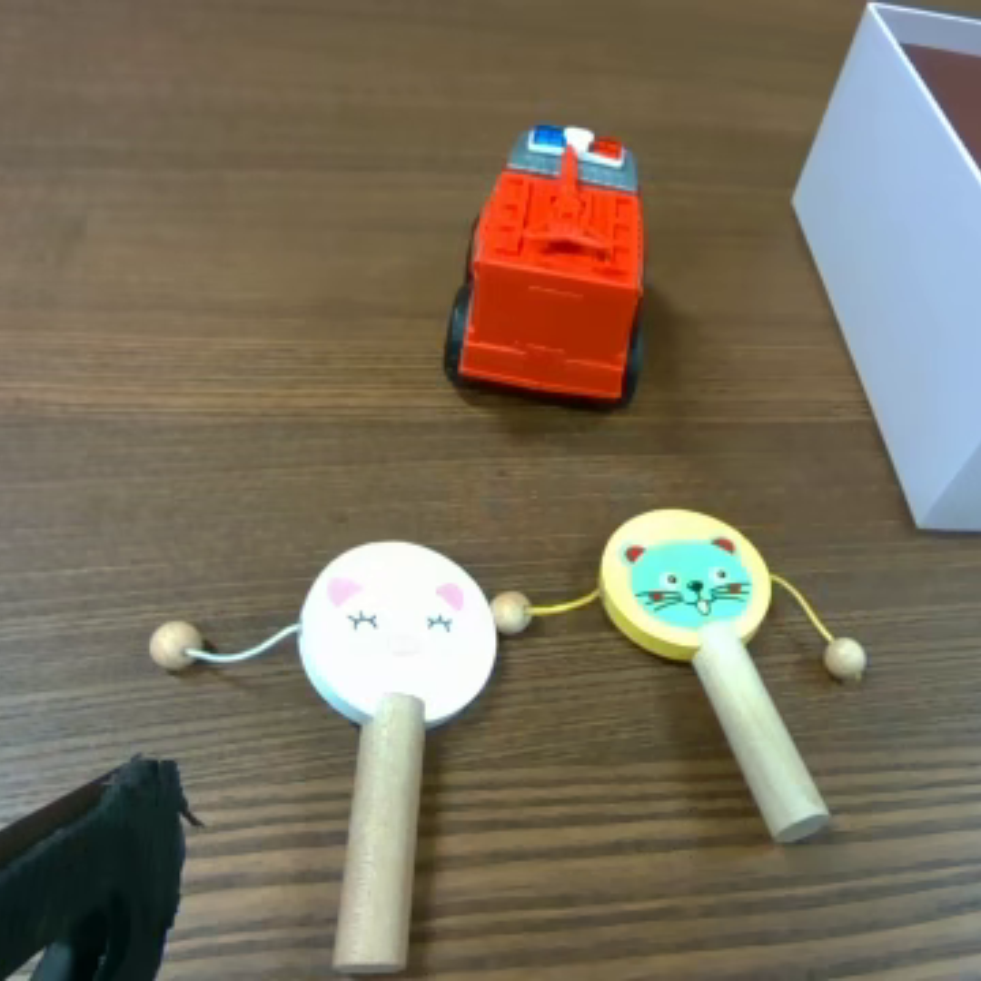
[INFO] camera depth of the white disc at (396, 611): 223 mm
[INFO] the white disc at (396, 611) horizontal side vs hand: left
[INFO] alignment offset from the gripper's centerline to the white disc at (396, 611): left 54 mm; down 53 mm
